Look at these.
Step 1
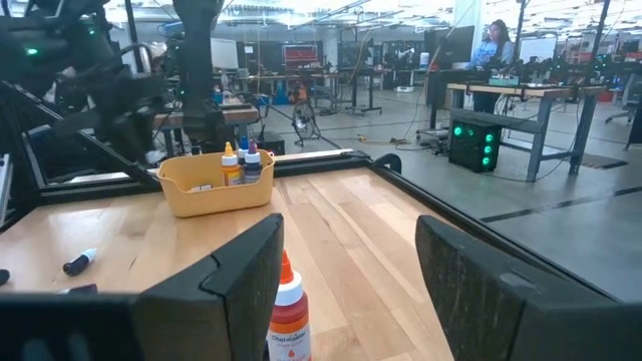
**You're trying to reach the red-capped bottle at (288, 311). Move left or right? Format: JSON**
{"result": "left"}

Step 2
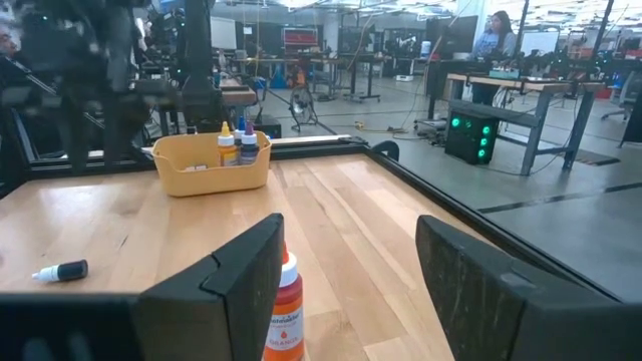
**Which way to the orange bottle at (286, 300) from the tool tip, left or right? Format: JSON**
{"result": "left"}

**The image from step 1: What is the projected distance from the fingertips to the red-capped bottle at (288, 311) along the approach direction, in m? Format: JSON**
{"result_m": 0.094}

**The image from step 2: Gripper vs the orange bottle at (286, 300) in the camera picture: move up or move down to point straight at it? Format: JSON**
{"result": "down"}

